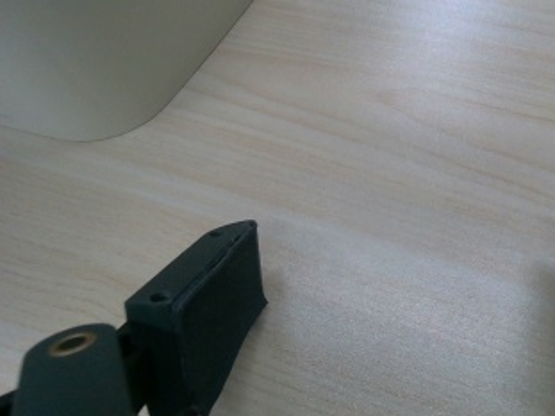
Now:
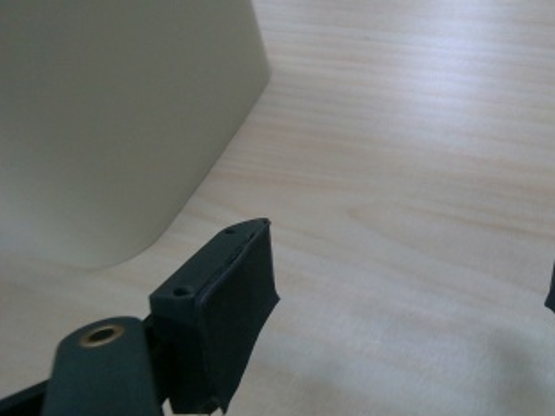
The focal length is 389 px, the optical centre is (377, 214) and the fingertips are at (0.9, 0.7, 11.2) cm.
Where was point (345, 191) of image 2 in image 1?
[372, 76]
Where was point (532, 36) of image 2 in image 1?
out of view
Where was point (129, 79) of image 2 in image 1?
out of view
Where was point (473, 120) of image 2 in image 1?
[511, 11]
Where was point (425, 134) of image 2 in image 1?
[455, 22]
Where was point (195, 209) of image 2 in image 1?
[201, 86]
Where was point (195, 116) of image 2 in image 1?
out of view
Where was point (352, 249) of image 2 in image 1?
[382, 133]
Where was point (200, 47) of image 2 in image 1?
out of view
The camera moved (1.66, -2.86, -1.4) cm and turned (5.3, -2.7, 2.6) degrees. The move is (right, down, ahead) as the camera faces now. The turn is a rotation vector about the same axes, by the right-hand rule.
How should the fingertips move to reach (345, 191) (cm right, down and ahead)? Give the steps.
Same point in image 1: (372, 76)
Lens distortion: small
With the camera's turn undone = (372, 76) rotated by (-5.3, 2.7, -2.6) degrees = (385, 115)
Shift in y = 115 - 191 = -76 px
Pixels from centre = 115 - 214 = -99 px
Depth = (focal length * move down - pixels from centre * move ahead) / shift = (389 * (-2.86) - (-99) * (-1.4)) / (-76) = (-1112.54 - 138.6) / (-76) = -1251.14 / (-76) = 16.5 cm
Right of the camera = (x - centre x) * depth / focal length = (345 - 377) * 16.5 / 389 = -1.4 cm
Down from the camera = (y - centre y) * depth / focal length = (191 - 214) * 16.5 / 389 = -1.0 cm
Offset = (right, down, depth) - fingertips = (-1.4, -1.0, 16.5) - (0.9, 0.7, 11.2) = (-2.3, -1.7, 5.3) cm
Is that point where the fingertips would close? no
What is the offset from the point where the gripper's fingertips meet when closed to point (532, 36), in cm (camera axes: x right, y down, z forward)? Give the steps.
Same point in image 1: out of view, so can't triangulate
Estimated depth ≈ 21.6 cm
Right of the camera = (x - centre x) * depth / focal length = (532 - 377) * 21.6 / 389 = 8.6 cm
Down from the camera = (y - centre y) * depth / focal length = (36 - 214) * 21.6 / 389 = -9.9 cm
Offset = (right, down, depth) - fingertips = (8.6, -9.9, 21.6) - (0.9, 0.7, 11.2) = (7.7, -10.6, 10.4) cm
Is that point where the fingertips would close? no
